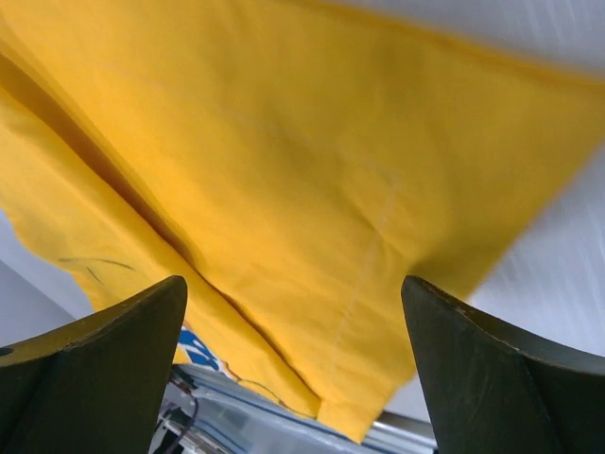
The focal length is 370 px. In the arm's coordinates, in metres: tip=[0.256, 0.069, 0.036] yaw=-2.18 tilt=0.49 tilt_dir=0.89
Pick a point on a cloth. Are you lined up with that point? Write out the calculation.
Cloth: at (293, 155)
Where the gripper would land: (320, 239)
Offset right in the picture ≈ -0.013 m
Offset up in the picture ≈ 0.042 m
Picture right, in the arm's axes = (cos(yaw), sin(yaw)) = (cos(-2.18), sin(-2.18)) = (-0.572, -0.820)
Picture up, in the arm's axes = (-sin(yaw), cos(yaw)) = (0.820, -0.572)
Move = offset right × picture right + offset up × picture up = -0.013 × (-0.572, -0.820) + 0.042 × (0.820, -0.572) = (0.042, -0.013) m
Goal = tip + move = (0.256, 0.069) + (0.042, -0.013) = (0.298, 0.056) m
Distance to move = √(0.042² + (-0.013)²) = 0.044 m
Lined up (within 0.02 m)? 0.044 ≥ 0.02, so no
